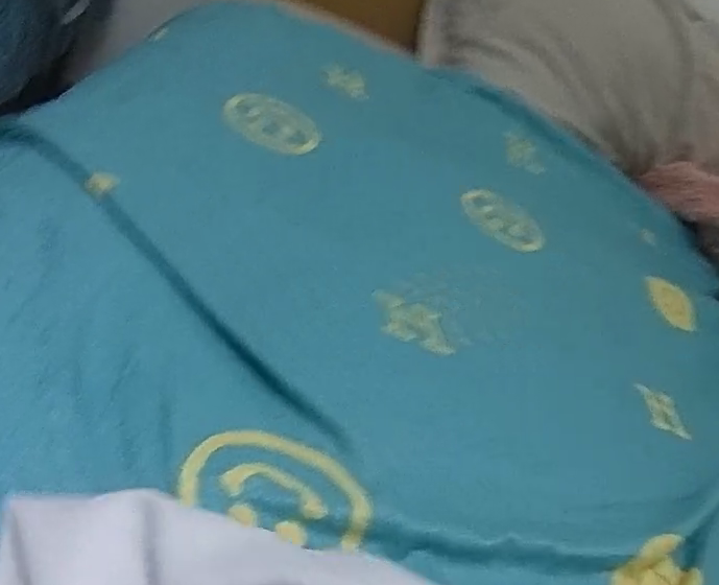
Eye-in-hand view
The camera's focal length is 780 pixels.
In terms of depth, which comes first from the camera: the point at (504, 134) or the point at (445, 227)?
point at (445, 227)
From the camera, how far is the point at (291, 473)? Give it in mm. Roughly is fine. Digits only.
295
How far away from the viewer does the point at (625, 570) sit? Give it in mm. Roughly is fine. Digits only.
335
Compare the depth of the point at (633, 422) and the point at (354, 2); which is closer to the camera?
point at (633, 422)
From this vantage point, how far off is the point at (445, 200)? Give it in mm. Roughly is fine. Digits only.
607
